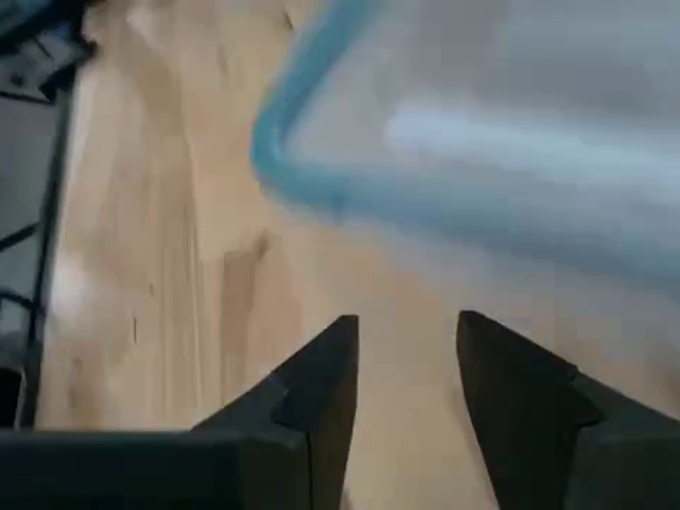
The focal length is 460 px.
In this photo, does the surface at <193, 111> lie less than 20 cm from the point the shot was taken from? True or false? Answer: false
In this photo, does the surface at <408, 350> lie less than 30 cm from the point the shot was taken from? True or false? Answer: true
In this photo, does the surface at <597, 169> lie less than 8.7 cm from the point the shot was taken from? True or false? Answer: false
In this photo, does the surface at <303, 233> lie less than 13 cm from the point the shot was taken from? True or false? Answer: false
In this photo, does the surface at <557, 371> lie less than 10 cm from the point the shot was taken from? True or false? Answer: true
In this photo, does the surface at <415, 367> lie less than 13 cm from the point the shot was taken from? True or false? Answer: false
